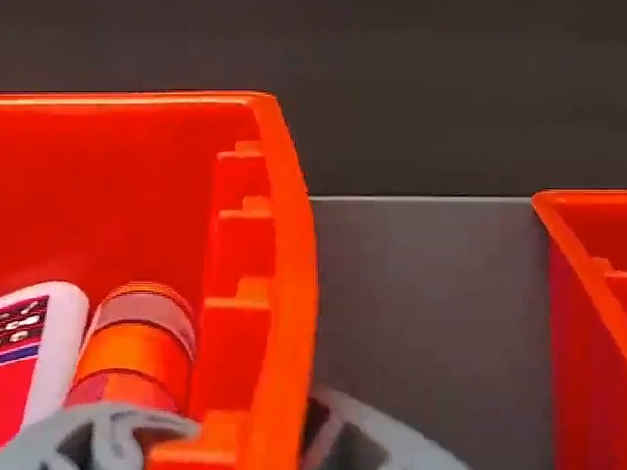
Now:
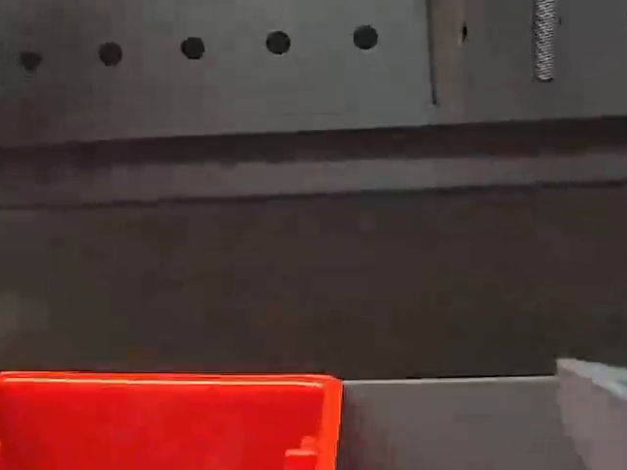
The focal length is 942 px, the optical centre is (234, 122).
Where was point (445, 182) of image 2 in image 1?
out of view
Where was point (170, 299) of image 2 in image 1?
out of view
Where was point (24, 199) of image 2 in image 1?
out of view
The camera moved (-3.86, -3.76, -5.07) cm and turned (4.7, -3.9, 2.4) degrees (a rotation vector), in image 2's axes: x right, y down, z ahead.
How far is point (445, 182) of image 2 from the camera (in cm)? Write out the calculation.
In image 1: out of view, so can't triangulate
Depth by eye ~ 27.6 cm
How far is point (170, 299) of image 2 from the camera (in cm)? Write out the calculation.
In image 1: out of view, so can't triangulate
Depth by eye ~ 34.4 cm
